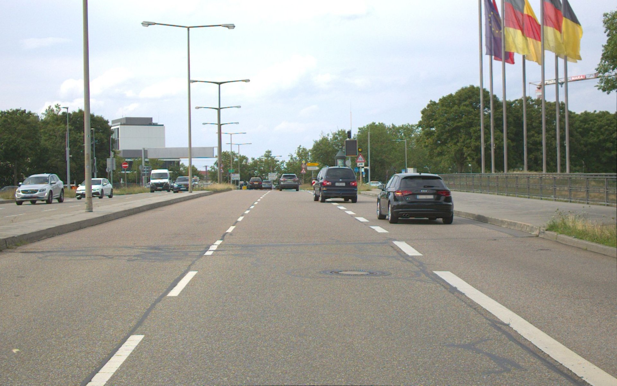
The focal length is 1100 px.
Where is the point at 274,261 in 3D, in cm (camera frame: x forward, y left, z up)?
(1752, 51, -114)

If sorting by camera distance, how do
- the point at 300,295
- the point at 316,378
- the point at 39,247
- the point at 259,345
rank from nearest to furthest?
the point at 316,378 < the point at 259,345 < the point at 300,295 < the point at 39,247

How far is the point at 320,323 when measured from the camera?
10.7 metres

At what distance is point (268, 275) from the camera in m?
15.2

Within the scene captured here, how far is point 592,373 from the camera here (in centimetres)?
830

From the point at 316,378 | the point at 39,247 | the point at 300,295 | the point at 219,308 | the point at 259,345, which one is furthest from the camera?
the point at 39,247

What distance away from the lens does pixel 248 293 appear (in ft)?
43.5

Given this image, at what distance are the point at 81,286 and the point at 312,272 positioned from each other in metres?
3.57

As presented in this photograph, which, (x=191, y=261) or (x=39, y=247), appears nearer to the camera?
(x=191, y=261)

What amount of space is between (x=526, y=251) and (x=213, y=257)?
19.5 ft

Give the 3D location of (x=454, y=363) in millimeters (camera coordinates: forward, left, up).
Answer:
(8816, -1185, -1382)

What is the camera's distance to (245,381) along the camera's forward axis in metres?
7.88

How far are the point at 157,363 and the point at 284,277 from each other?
6.48 metres

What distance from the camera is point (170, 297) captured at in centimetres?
1282

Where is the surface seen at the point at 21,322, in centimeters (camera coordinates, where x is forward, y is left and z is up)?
(1075, 279, -129)

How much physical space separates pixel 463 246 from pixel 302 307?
374 inches

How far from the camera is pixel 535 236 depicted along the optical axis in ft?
78.0

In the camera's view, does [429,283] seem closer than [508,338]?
No

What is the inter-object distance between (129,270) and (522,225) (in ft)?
45.9

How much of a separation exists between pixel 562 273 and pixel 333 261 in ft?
12.0

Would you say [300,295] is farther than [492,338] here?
Yes

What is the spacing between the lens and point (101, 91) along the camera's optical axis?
32.2 m

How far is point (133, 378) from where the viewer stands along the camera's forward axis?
8005mm
